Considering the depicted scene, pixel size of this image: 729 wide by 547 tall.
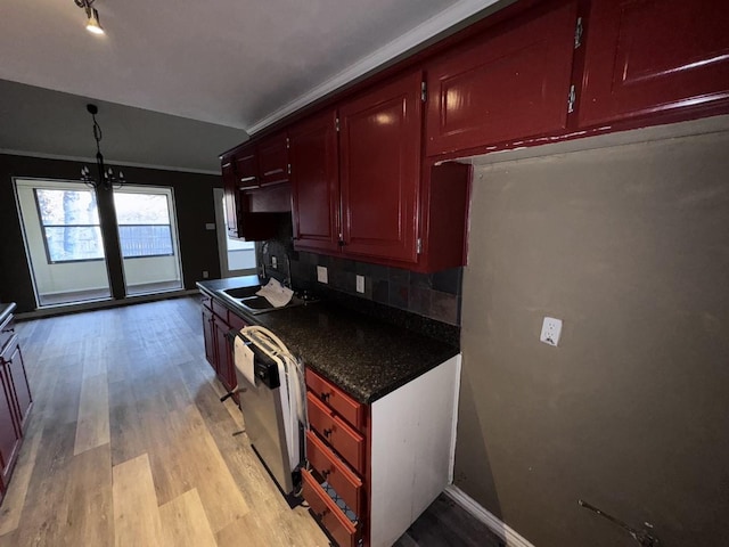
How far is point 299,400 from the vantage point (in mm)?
1505

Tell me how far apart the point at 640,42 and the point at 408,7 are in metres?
0.89

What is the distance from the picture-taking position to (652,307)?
95cm

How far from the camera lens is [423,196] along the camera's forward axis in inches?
47.2

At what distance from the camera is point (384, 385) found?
116 centimetres

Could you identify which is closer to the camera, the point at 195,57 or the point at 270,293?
the point at 195,57

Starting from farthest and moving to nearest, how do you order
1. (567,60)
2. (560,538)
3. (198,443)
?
(198,443) > (560,538) > (567,60)

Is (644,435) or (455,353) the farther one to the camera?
(455,353)

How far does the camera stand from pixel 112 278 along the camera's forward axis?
5203 mm

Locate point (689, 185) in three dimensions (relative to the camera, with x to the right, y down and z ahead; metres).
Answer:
(0.96, -0.26, 0.85)

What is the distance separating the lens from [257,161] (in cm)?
220

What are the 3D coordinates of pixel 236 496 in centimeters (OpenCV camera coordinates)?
(-73, 127, 165)

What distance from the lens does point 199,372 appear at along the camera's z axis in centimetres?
301

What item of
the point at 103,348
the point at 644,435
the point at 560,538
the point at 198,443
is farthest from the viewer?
the point at 103,348

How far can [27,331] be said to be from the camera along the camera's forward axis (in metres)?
4.09

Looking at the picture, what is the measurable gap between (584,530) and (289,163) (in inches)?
92.2

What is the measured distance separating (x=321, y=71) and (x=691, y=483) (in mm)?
2380

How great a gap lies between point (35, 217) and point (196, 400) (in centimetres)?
535

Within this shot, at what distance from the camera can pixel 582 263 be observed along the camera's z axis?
108cm

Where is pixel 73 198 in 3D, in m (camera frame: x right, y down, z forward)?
(-5.38, -1.38, 5.35)

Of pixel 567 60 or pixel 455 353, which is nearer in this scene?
pixel 567 60

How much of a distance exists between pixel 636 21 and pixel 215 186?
681 centimetres

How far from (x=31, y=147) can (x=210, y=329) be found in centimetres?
420
